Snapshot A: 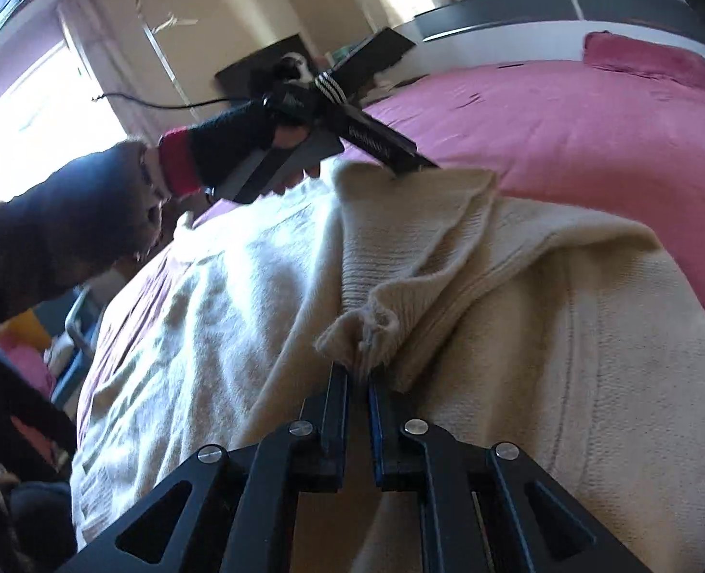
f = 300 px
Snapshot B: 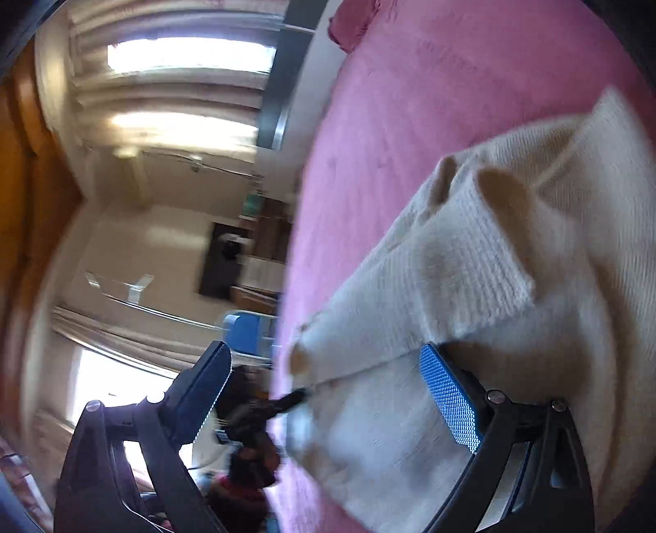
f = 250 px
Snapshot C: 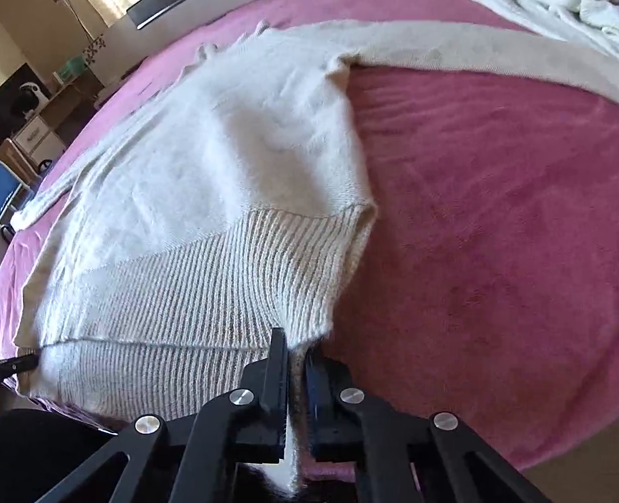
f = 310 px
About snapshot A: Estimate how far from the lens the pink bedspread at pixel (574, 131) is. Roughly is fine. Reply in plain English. Roughly 24 cm.
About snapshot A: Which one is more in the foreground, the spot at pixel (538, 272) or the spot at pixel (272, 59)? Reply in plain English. The spot at pixel (538, 272) is nearer.
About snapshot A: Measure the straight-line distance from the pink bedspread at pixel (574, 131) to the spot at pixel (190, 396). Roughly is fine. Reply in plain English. The distance is about 47 cm.
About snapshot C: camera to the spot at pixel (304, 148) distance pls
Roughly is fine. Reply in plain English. Around 22 cm.
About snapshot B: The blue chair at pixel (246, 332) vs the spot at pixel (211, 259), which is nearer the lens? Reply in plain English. That would be the blue chair at pixel (246, 332).
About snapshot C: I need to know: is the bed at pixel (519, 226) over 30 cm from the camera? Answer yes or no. No
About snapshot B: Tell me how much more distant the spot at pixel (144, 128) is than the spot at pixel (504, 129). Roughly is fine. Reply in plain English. About 139 cm.
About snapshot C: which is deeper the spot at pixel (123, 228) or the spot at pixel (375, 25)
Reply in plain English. My answer is the spot at pixel (375, 25).
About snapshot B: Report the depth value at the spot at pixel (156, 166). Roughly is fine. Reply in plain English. Around 207 cm.
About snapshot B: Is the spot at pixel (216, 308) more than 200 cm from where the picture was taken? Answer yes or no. Yes
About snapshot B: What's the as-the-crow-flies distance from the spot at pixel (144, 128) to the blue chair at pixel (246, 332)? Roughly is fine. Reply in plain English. 193 cm
